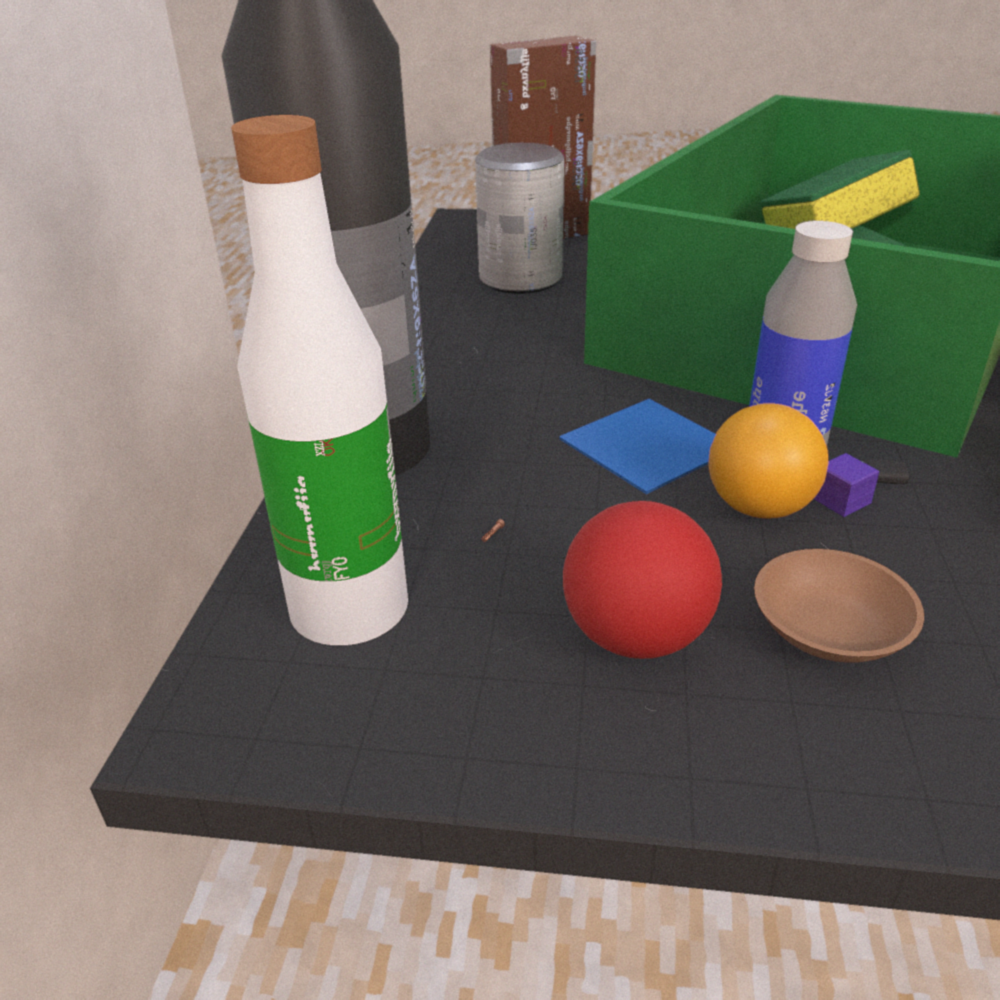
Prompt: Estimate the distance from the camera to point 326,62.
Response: 0.421 metres

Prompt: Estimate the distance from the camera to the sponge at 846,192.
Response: 0.754 metres

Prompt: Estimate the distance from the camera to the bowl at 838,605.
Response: 0.447 metres

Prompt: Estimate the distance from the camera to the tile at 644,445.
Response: 0.576 metres

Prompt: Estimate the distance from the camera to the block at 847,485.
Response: 0.502 metres

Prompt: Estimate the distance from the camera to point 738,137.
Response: 0.789 metres

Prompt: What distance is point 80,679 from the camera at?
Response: 0.838 metres

